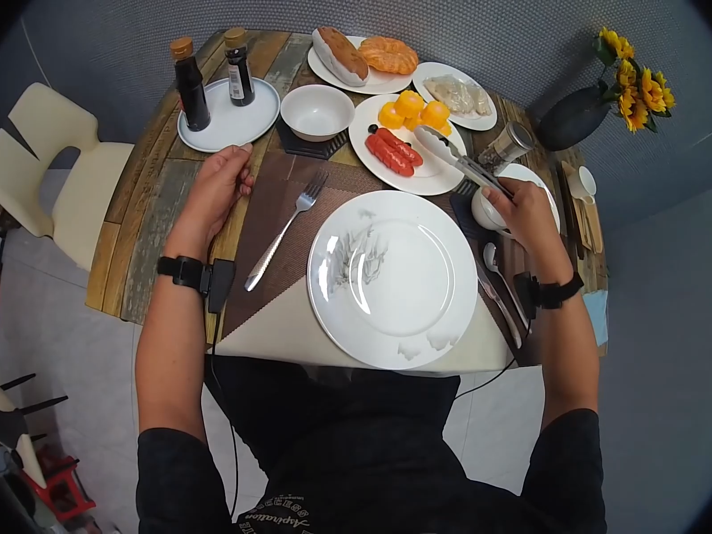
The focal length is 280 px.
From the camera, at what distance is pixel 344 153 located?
421 millimetres

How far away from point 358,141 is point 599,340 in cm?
74.7

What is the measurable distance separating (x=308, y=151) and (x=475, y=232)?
0.312 metres

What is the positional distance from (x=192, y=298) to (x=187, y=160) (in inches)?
9.57

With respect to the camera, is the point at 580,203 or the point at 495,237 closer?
the point at 495,237

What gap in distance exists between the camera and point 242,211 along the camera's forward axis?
1.204 ft

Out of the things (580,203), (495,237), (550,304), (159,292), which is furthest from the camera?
(580,203)

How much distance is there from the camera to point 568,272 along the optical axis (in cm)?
28.3

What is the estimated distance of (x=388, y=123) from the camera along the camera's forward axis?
17.03 inches

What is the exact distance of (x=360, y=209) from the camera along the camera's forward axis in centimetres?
39.2

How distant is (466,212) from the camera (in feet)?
1.471

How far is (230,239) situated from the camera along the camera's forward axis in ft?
1.169

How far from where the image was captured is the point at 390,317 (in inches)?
14.49

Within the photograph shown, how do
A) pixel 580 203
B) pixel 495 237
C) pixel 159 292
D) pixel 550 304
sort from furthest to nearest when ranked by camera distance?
pixel 580 203 → pixel 495 237 → pixel 550 304 → pixel 159 292

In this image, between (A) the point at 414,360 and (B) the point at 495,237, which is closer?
(A) the point at 414,360

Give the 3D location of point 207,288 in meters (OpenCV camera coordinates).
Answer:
(-0.181, 0.026, 0.300)

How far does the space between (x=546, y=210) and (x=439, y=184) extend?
0.625 ft

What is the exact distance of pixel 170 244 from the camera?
266 mm

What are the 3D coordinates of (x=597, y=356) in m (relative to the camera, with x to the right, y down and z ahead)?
(0.346, 0.131, 0.264)

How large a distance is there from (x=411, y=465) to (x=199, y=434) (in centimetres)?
27.3

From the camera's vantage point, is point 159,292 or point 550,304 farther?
point 550,304

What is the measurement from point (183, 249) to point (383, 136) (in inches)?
13.40

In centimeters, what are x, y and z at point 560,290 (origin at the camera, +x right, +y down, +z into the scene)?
(26.4, 3.2, 28.4)
